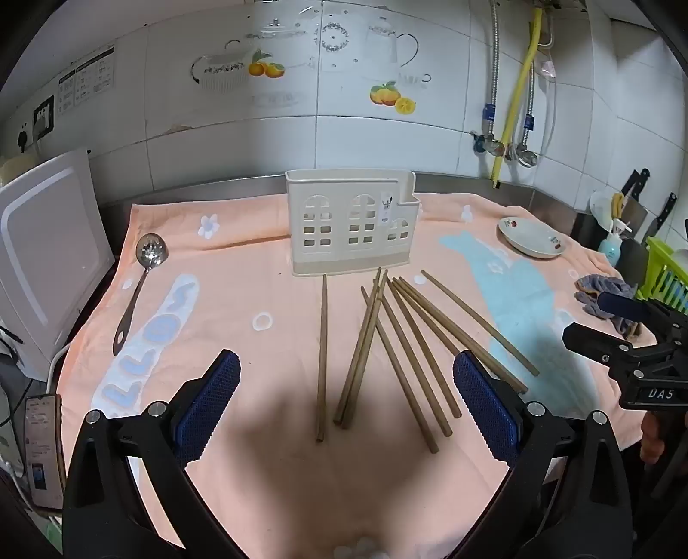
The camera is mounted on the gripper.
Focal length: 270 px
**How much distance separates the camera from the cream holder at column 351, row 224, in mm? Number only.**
353

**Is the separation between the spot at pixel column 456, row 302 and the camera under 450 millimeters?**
Yes.

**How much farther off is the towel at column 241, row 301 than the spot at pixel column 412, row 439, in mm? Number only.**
137

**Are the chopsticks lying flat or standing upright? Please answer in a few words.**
Lying flat

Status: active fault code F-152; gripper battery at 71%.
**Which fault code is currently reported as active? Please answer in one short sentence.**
The active fault code is F-152.

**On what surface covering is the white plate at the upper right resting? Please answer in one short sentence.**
The white plate is resting on the pink cloth.

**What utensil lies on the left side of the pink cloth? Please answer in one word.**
Spoon

